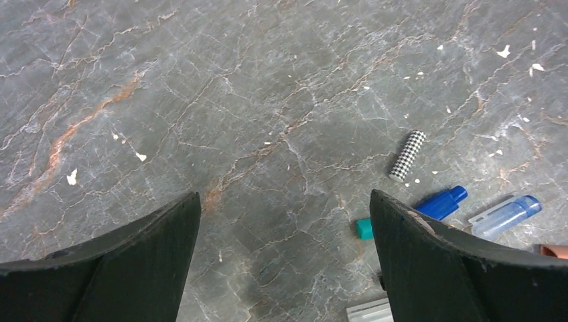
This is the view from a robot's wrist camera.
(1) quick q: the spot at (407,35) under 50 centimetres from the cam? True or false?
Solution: True
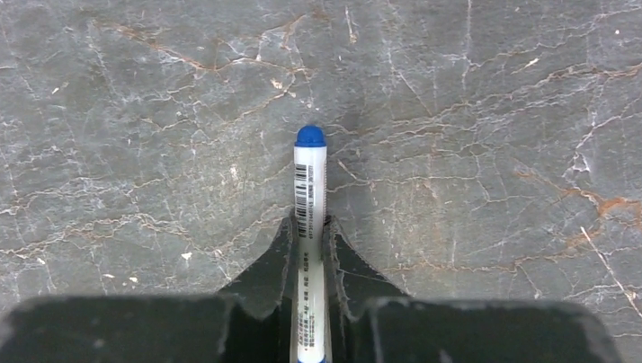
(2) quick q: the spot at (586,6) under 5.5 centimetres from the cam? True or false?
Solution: False
